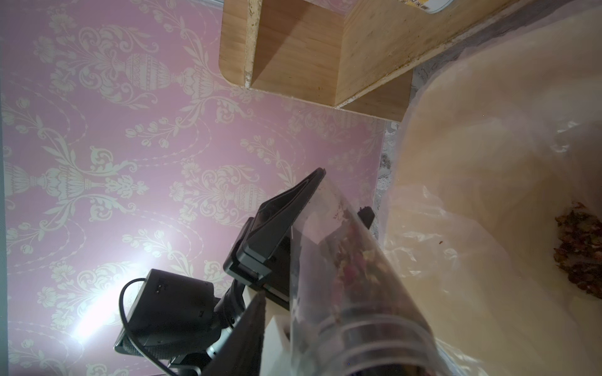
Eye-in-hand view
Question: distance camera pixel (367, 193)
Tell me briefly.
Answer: Close to 746 millimetres.

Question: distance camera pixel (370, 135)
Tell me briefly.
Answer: Close to 719 millimetres.

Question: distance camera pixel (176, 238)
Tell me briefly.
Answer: Close to 603 millimetres.

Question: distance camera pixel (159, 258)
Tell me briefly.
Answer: Close to 598 millimetres.

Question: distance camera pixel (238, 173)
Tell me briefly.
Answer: Close to 620 millimetres.

